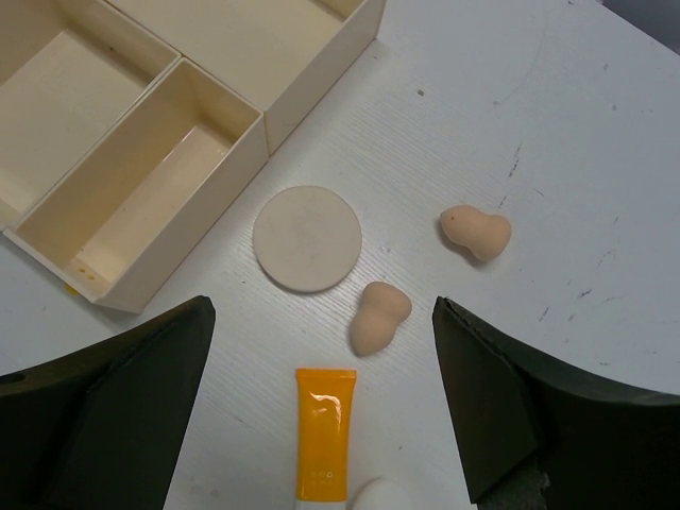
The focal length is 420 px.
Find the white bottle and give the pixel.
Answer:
(380, 496)

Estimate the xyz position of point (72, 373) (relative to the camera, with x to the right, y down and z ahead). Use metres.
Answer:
(-0.051, 0.022, 0.079)

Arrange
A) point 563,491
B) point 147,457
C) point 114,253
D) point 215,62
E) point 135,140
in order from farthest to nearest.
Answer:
1. point 215,62
2. point 114,253
3. point 135,140
4. point 147,457
5. point 563,491

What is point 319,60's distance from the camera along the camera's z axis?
315 mm

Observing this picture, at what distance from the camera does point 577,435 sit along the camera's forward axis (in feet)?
0.201

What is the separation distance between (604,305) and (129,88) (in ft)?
1.492

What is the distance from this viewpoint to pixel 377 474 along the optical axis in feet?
1.023

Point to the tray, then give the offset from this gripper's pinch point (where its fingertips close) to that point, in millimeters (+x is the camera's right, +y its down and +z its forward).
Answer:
(319, 86), offset (-12, -165, 202)

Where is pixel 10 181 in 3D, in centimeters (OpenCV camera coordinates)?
(-26.6, -6.5, 33.2)

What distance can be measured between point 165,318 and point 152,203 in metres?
0.253

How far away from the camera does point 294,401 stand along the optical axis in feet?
1.043

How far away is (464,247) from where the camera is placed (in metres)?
0.360

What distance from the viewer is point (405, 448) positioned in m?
0.318

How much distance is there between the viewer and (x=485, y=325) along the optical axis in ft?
0.378

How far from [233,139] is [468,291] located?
0.779ft

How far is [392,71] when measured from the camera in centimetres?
39.3

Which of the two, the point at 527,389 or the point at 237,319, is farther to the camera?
the point at 237,319

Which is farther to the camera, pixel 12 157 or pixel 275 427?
pixel 12 157

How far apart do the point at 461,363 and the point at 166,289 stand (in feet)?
0.889
